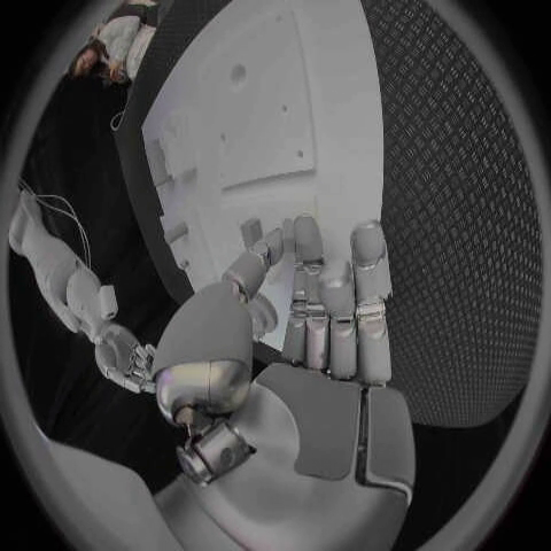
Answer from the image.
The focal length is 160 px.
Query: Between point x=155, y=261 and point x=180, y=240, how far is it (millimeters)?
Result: around 399mm
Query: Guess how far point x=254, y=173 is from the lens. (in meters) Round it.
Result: around 0.13m
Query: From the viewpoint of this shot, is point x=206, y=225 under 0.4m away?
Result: yes
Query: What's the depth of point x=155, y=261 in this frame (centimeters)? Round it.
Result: around 50cm
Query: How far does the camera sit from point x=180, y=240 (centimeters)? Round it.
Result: around 25cm
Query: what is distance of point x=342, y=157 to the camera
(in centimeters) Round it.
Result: around 9cm
